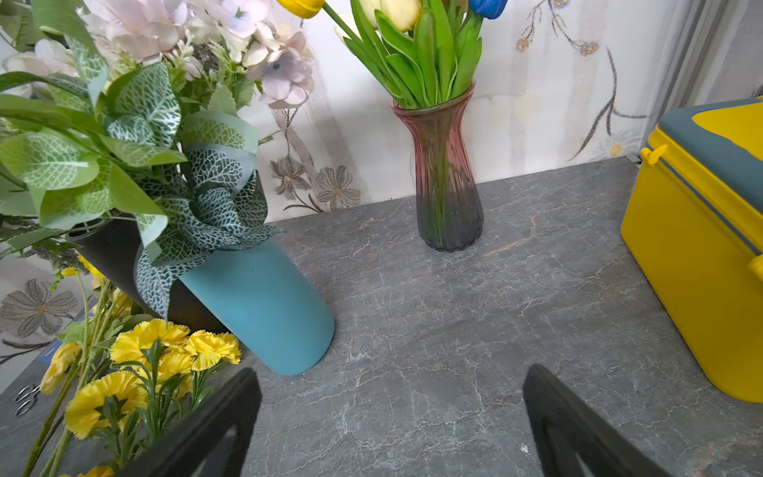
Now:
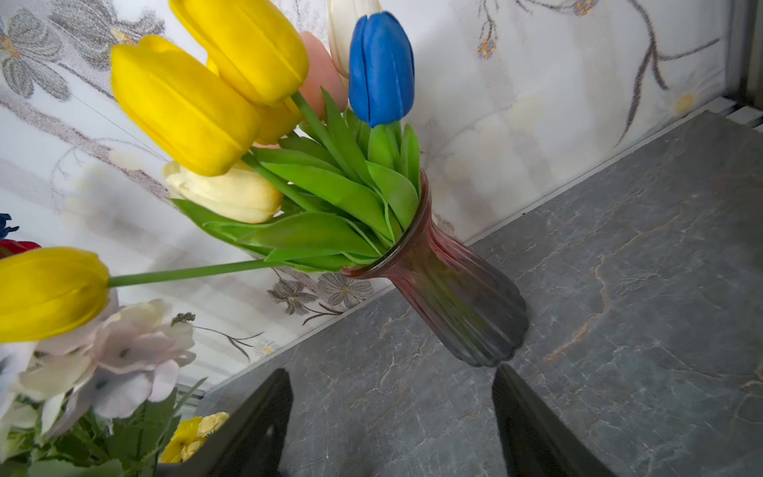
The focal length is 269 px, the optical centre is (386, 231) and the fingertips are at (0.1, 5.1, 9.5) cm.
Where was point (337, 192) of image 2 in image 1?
[443, 38]
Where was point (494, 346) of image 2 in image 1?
[455, 237]
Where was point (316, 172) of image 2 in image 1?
[444, 15]
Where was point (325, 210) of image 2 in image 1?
[427, 51]
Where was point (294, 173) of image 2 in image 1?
[436, 7]
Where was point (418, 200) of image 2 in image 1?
[468, 86]
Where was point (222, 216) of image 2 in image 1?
[387, 9]
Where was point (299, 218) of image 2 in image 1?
[413, 45]
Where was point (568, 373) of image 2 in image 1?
[496, 263]
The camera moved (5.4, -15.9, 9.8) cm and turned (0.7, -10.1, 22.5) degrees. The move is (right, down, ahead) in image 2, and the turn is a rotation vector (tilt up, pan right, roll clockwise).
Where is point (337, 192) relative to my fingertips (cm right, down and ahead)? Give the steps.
Match in image 1: (443, 38)
Lens distortion: small, but non-square pixels can throw off triangulation
Estimated depth ≈ 14.4 cm
Right of the camera = (x − centre x) × depth / focal length = (337 − 386) × 14.4 / 269 = -2.6 cm
Down from the camera = (y − centre y) × depth / focal length = (192 − 231) × 14.4 / 269 = -2.1 cm
From the fingertips = (right, down, depth) − fingertips = (-2.6, -2.1, 14.4) − (0.1, 5.1, 9.5) = (-2.7, -7.2, 4.9) cm
Between the fingers? no
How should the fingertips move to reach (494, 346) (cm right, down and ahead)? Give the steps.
Match in image 1: (455, 237)
Lens distortion: small
With the camera's turn undone = (455, 237) rotated by (-0.7, 10.1, -22.5) degrees = (505, 203)
Parallax in y = 203 − 346 = -143 px
Pixels from centre = 203 − 231 = -28 px
Depth = (focal length × move down − pixels from centre × move ahead) / parallax = (269 × (-15.9) − (-28) × 9.8) / (-143) = (-4277.1 − (-274.4)) / (-143) = -4002.7 / (-143) = 28.0 cm
Right of the camera ≈ 11.2 cm
Down from the camera ≈ 11.1 cm
From the fingertips = (right, down, depth) − fingertips = (11.2, 11.1, 28.0) − (0.1, 5.1, 9.5) = (11.1, 6.0, 18.5) cm
Between the fingers? no
